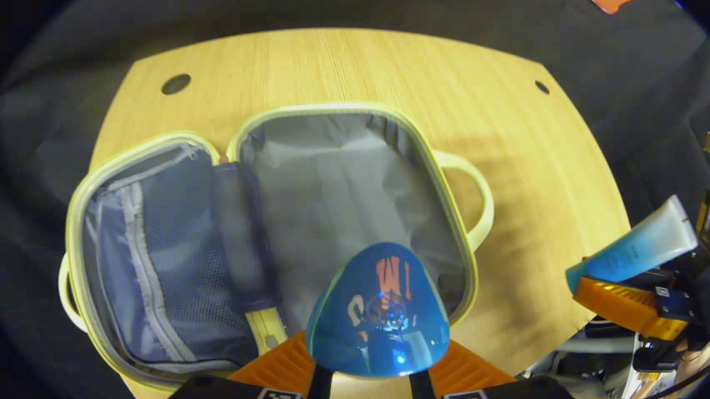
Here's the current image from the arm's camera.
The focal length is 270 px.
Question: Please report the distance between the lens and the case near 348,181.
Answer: Approximately 11.4 in.

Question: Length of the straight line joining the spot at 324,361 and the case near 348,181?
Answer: Approximately 9.0 in.

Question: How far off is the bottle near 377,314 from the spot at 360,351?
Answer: Approximately 0.7 in.

